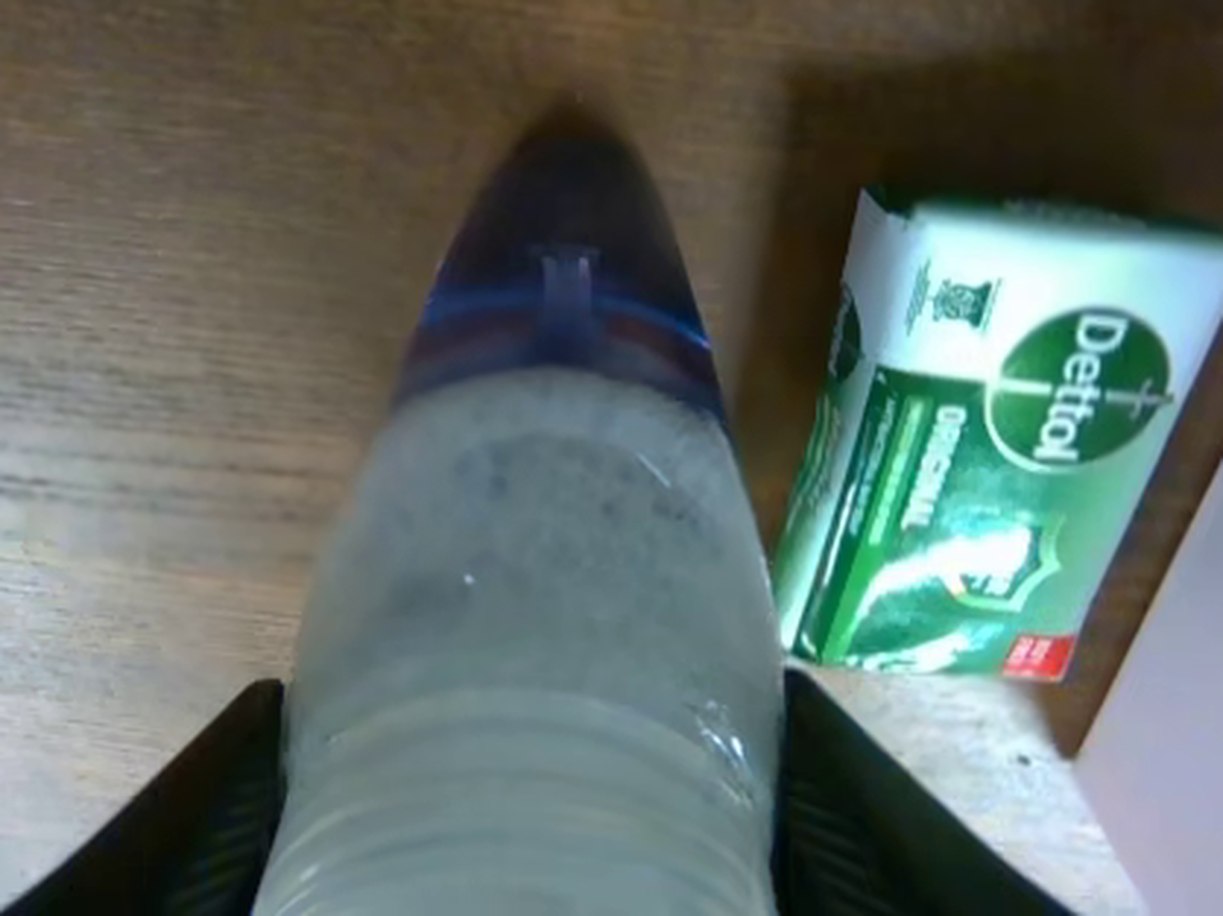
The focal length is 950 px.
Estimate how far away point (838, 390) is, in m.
0.16
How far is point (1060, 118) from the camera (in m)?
0.16
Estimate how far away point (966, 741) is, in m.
0.22
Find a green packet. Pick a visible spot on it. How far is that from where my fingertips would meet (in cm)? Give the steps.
Where the fingertips would meet: at (531, 727), depth ≈ 9.5 cm
Green packet: at (1034, 311), depth ≈ 14.5 cm
Forward = object depth - fingertip depth = 14.5 - 9.5 = 5.0 cm
Right of the fingertips ≈ 7.6 cm
Down from the fingertips ≈ -4.6 cm
Total distance = √(forward² + right² + down²) = √(5.0² + 7.6² + (-4.6)²) = 10.2 cm
